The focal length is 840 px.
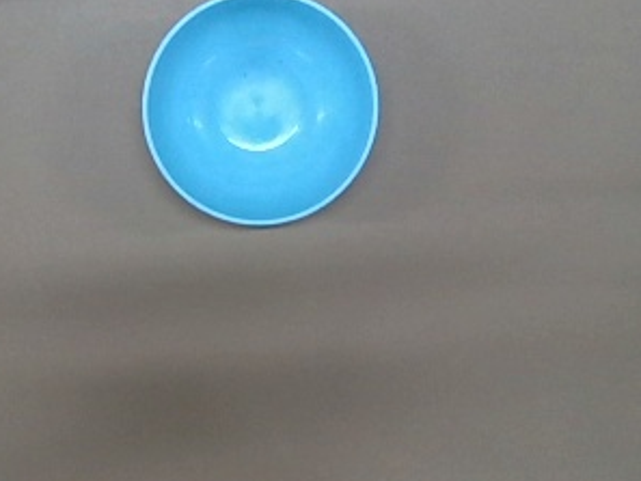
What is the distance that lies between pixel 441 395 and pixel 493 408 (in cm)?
3.6

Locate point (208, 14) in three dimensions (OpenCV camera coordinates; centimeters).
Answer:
(-6.4, -12.8, 46.6)

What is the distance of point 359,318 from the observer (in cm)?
55.6

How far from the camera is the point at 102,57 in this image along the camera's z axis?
0.507m

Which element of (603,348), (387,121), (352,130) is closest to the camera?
(352,130)

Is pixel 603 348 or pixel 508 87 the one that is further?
pixel 603 348

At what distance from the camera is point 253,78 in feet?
1.657

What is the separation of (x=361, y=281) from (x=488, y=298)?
84 millimetres

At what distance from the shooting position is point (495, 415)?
1.897ft

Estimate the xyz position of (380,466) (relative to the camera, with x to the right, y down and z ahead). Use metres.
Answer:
(0.039, 0.152, 0.576)

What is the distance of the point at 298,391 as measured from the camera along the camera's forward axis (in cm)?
56.0

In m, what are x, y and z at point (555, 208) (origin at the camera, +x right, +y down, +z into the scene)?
(0.149, -0.021, 0.557)

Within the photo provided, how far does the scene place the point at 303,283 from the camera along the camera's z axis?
54.7 centimetres

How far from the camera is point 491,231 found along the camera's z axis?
1.822 feet

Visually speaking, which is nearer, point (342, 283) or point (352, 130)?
point (352, 130)

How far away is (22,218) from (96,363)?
10.6 cm

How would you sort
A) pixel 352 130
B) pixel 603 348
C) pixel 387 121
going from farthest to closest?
pixel 603 348
pixel 387 121
pixel 352 130

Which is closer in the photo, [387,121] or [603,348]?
[387,121]

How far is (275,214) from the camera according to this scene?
0.494 m

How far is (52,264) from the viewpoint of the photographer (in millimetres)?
526

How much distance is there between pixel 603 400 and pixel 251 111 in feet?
0.997

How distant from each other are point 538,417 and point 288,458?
169 mm

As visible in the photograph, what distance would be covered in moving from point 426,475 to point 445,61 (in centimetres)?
27.5
